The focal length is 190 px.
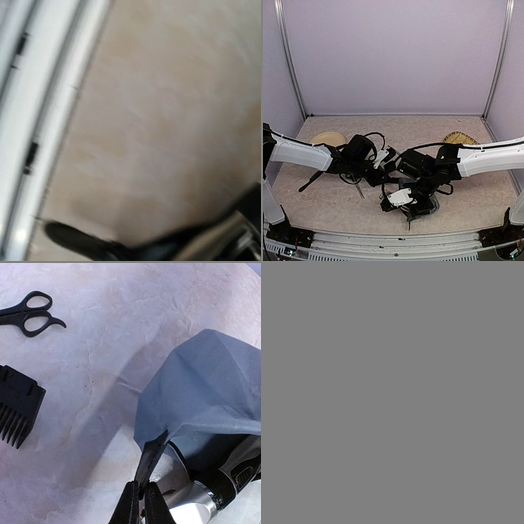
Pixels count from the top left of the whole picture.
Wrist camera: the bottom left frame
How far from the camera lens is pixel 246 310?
0.271m

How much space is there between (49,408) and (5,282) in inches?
6.37

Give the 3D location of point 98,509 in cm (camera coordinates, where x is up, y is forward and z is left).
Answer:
(-9.2, 13.2, 2.6)

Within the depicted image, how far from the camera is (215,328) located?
0.740ft

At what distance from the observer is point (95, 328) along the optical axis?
0.576 ft

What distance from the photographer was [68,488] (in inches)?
5.15

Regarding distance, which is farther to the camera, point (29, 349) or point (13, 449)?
point (29, 349)

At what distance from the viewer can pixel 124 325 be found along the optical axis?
0.186m

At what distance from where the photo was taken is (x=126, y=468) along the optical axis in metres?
0.148

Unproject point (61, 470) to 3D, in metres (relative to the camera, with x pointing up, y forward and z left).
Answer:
(-0.059, 0.133, 0.054)

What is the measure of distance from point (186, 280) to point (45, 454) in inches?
11.06

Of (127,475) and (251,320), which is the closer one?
(127,475)

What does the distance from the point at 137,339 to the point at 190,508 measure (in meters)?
0.156

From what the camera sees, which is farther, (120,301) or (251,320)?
(251,320)

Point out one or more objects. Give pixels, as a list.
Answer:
- grey pouch (219,399)

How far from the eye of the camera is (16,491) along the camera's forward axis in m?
0.118

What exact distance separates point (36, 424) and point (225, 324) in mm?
260

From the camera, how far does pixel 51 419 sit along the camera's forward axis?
0.143m
